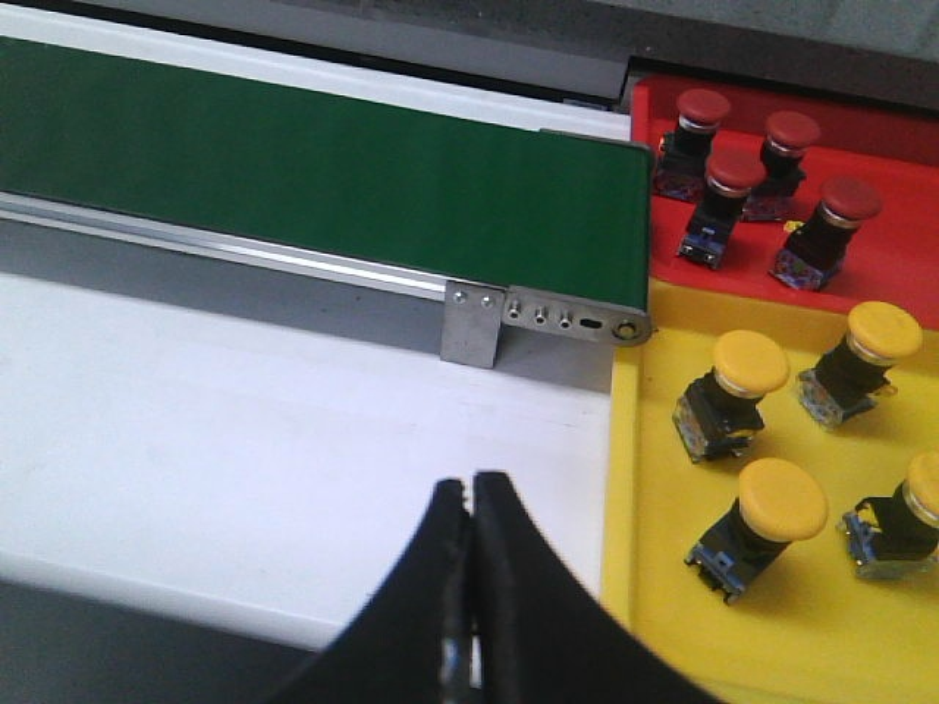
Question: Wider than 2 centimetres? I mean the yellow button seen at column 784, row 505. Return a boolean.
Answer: True

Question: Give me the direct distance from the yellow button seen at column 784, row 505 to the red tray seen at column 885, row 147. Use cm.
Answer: ~43.8 centimetres

